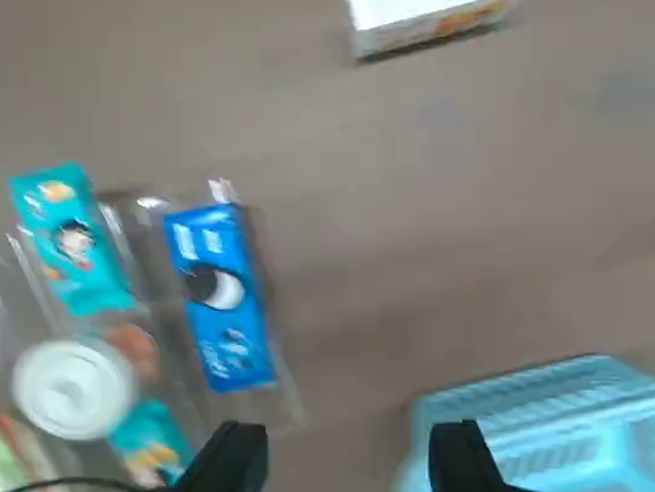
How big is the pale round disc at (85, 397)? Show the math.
Real size ≈ 8.6 cm
Edge pixels: (31, 347), (117, 426)
Apparent size = √((117 − 31)² + (426 − 347)²) = 117 px
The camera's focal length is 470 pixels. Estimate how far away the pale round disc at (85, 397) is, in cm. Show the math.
Distance = focal length × real size ÷ apparent size = 470 × 8.6 ÷ 117 = 34.5 cm
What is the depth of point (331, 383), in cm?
55.4
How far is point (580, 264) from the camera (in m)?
0.552
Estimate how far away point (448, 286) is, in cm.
54.3
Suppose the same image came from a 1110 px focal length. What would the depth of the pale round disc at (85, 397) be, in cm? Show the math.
Distance = focal length × real size ÷ apparent size = 1110 × 8.6 ÷ 117 = 81.6 cm
